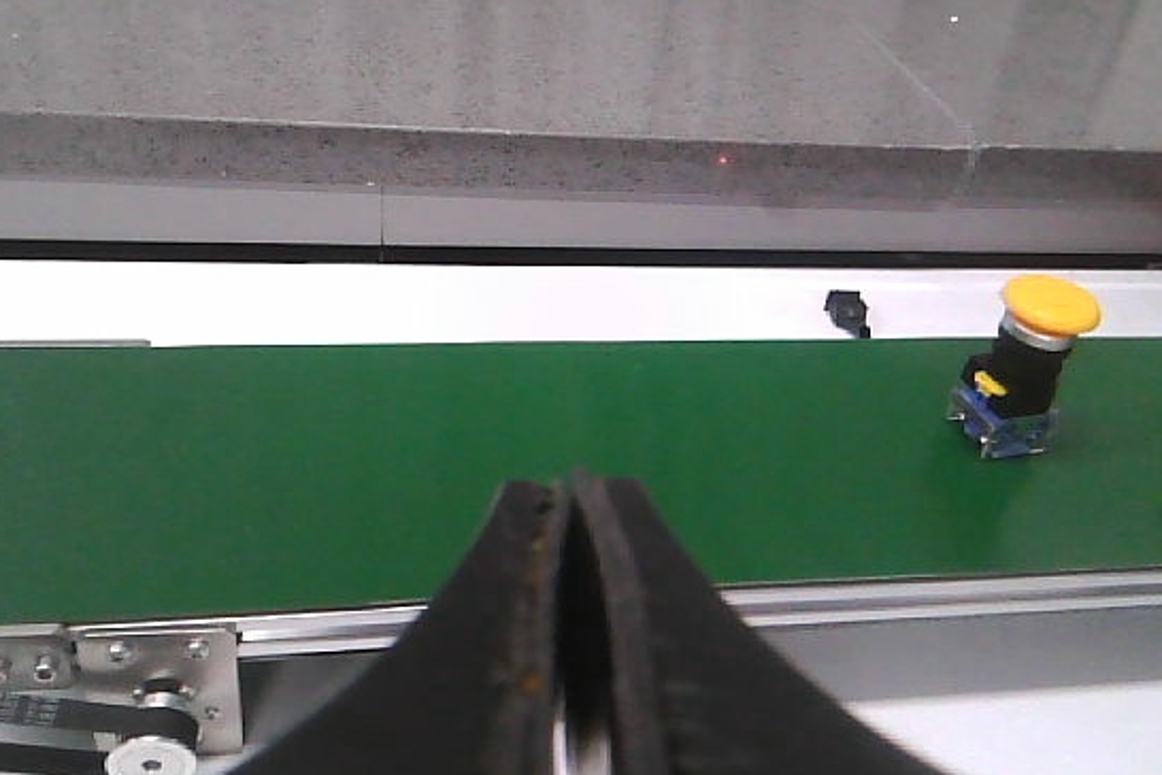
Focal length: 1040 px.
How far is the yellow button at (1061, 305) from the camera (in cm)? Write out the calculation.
Real size ~ 3.6 cm
Endpoints: (1007, 305), (1099, 305)
Size in the image = 1099 - 1007 = 92 px
Distance from the camera = focal length * real size / size in the image = 1040 * 3.6 / 92 = 40.7 cm
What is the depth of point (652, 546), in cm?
9.8
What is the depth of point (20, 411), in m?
0.419
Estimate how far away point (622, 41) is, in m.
0.760
